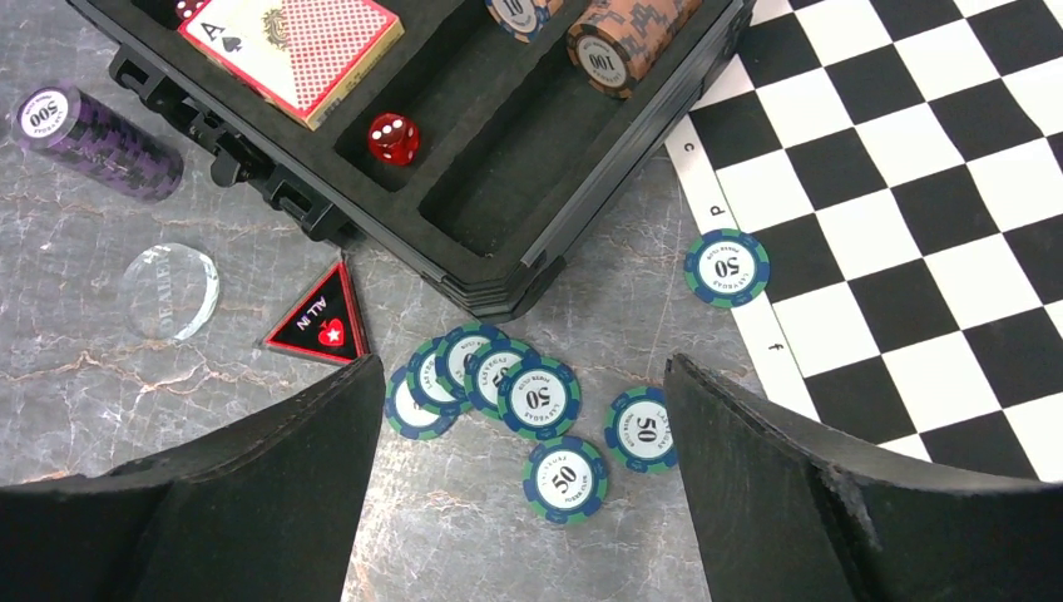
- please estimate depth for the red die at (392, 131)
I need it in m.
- Roughly 0.245 metres.
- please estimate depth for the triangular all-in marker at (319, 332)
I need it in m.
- Roughly 0.285 metres.
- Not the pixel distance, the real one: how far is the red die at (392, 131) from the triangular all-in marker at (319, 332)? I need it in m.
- 0.113 metres
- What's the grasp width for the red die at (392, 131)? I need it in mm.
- It measures about 23 millimetres.
